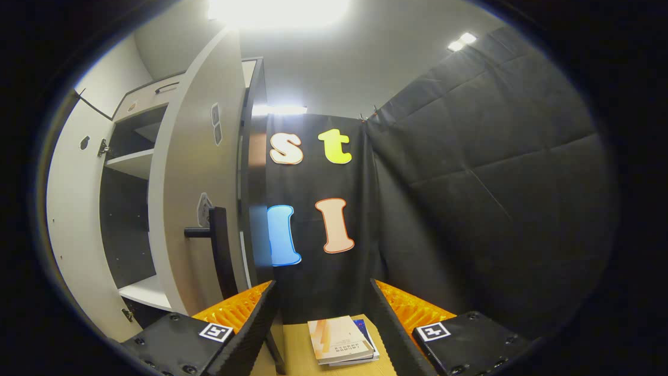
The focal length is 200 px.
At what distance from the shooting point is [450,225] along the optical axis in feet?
2.124

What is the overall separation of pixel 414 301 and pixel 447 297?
0.792m

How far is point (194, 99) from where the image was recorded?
127 mm

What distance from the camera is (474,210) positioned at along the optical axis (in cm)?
55.4

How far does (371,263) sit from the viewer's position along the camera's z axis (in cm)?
96.9

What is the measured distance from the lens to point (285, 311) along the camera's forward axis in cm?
69.3

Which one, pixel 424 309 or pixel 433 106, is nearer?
pixel 424 309

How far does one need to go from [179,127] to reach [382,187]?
102.6 centimetres

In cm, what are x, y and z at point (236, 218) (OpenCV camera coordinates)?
(-17.2, 5.9, 30.0)

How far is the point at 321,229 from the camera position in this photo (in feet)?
2.926

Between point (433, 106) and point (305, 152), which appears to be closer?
point (433, 106)

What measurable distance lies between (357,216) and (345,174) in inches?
10.73

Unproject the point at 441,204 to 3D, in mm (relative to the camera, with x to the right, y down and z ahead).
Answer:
(451, 70, 696)

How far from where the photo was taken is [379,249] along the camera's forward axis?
999 mm

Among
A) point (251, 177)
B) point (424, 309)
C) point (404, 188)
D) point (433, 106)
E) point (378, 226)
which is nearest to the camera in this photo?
point (424, 309)

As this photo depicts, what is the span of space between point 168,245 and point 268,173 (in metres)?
0.805

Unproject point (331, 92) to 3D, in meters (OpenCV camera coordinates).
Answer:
(-0.003, -0.847, 1.304)

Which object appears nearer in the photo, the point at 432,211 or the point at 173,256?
the point at 173,256

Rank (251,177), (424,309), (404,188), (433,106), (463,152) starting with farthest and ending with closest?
(404,188) > (433,106) > (463,152) > (251,177) > (424,309)

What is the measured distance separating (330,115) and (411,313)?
129.4 centimetres

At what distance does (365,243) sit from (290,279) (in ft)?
1.490

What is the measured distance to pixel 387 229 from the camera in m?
0.967

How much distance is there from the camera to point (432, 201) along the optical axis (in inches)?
29.19
